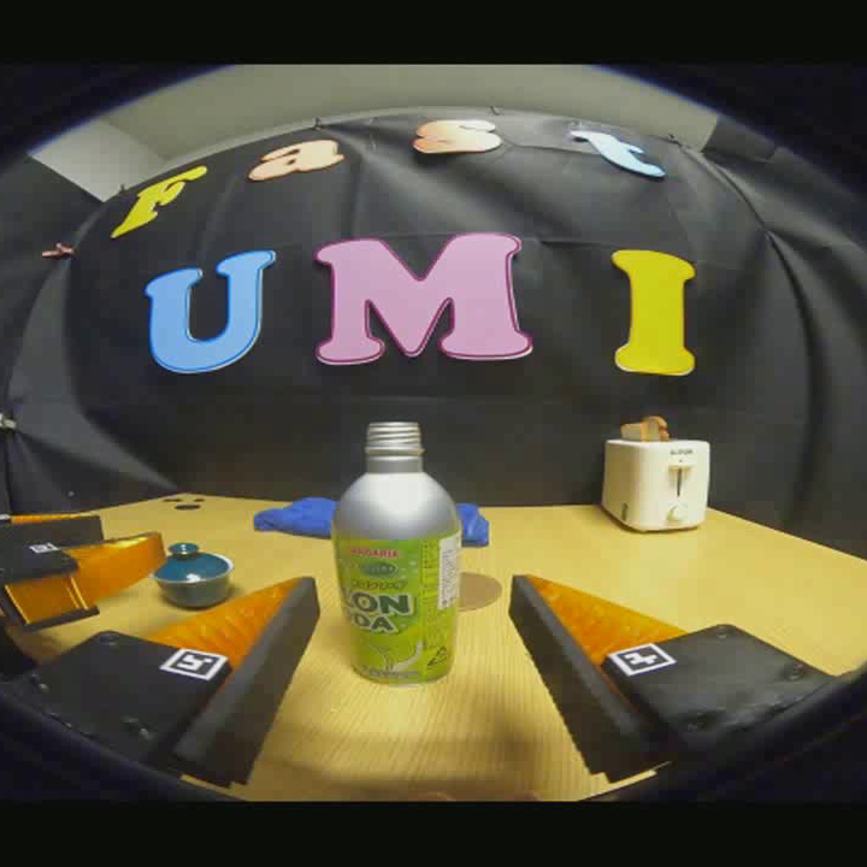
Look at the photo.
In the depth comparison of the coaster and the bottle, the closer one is the bottle.
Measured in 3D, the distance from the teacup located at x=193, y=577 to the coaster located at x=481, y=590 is 27 cm.
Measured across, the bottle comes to 6 cm.
